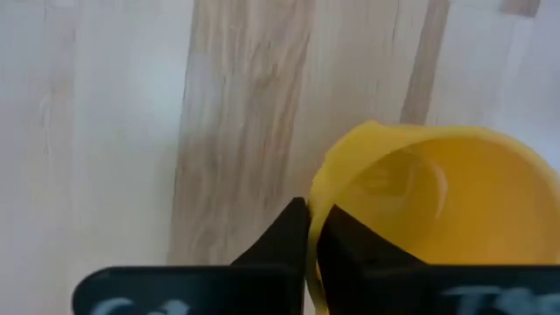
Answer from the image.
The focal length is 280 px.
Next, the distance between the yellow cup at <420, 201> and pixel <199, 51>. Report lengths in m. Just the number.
0.112
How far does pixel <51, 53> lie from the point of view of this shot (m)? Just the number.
0.109
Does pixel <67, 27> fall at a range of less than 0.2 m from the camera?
Yes.
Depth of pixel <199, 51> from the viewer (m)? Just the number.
0.111
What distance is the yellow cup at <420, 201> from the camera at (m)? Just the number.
0.125
